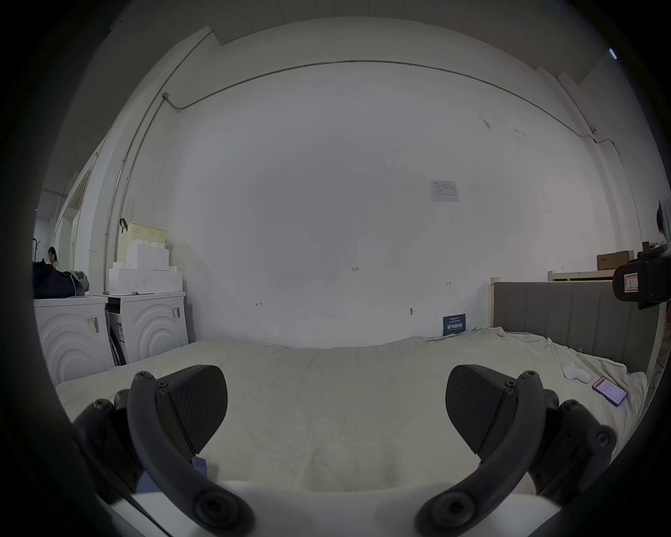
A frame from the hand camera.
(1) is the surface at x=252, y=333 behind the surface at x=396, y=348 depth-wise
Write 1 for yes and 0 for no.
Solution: 1
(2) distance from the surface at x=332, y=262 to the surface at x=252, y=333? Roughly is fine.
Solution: 0.7m
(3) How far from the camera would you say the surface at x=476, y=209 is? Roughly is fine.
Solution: 1.2m
